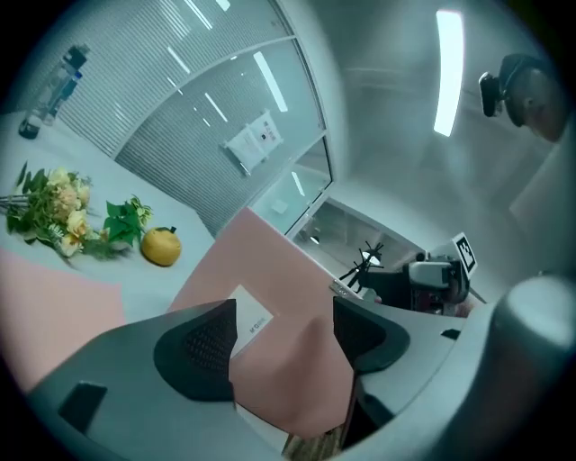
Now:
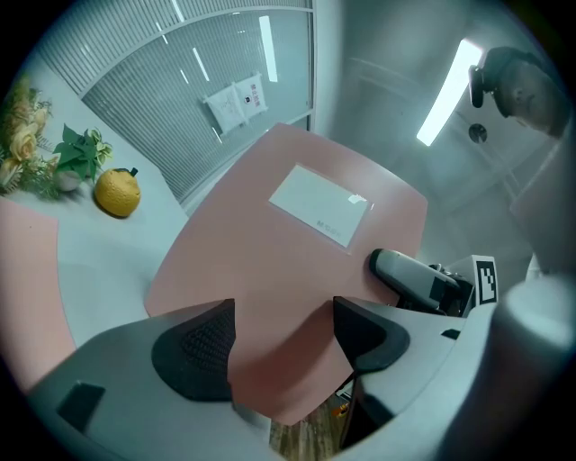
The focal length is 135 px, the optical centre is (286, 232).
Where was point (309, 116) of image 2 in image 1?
[324, 137]
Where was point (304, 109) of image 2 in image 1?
[318, 132]
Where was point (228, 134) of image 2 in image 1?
[252, 171]
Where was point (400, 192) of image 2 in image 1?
moved
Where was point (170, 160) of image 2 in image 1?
[205, 201]
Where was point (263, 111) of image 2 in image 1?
[279, 143]
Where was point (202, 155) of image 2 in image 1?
[233, 193]
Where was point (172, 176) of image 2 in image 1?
[208, 215]
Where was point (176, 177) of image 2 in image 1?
[212, 215]
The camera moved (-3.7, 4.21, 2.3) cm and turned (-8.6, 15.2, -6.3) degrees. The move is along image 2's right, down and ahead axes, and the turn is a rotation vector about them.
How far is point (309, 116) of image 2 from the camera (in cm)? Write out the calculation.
Same point in image 1: (324, 137)
Lens distortion: too large to triangulate
Estimated depth ≈ 140.2 cm
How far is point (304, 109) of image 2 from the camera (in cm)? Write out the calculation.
Same point in image 1: (318, 132)
Lens distortion: too large to triangulate
Estimated depth ≈ 124.5 cm
